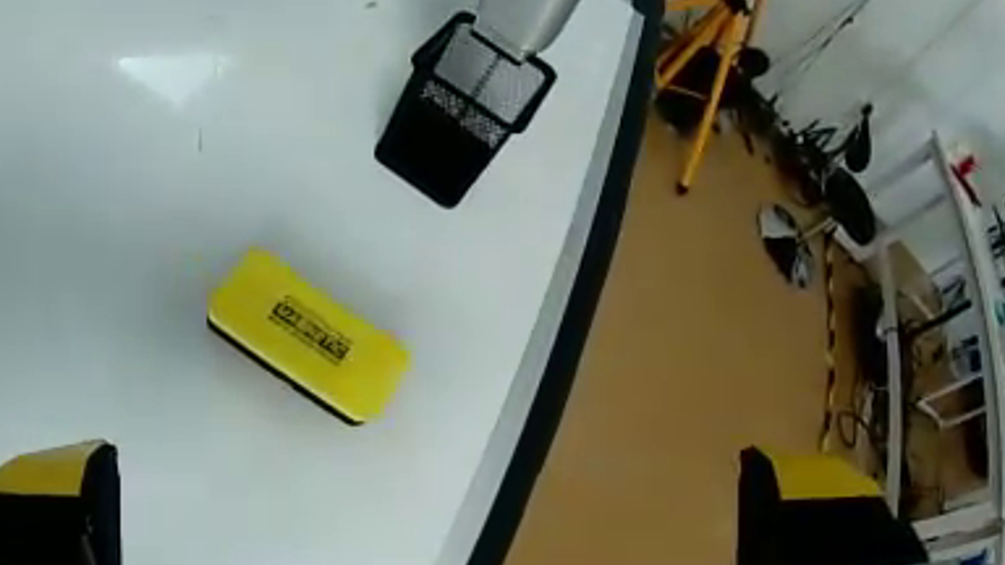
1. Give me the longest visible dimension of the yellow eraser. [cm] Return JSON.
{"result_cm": 11}
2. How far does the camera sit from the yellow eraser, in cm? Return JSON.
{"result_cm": 28}
